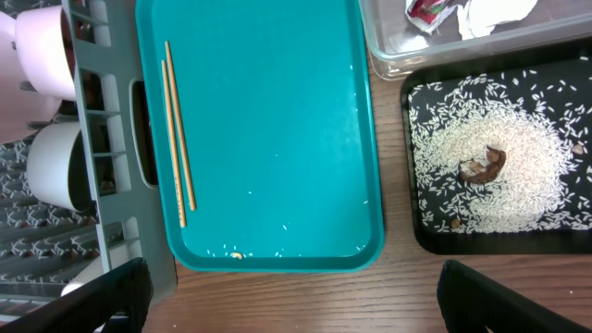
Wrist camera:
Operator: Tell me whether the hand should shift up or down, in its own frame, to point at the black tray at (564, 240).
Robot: It's down.
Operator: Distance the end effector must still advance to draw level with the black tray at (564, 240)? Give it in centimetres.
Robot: Close to 17 centimetres.
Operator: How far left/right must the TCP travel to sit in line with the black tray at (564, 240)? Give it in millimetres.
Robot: Close to 266 millimetres right.
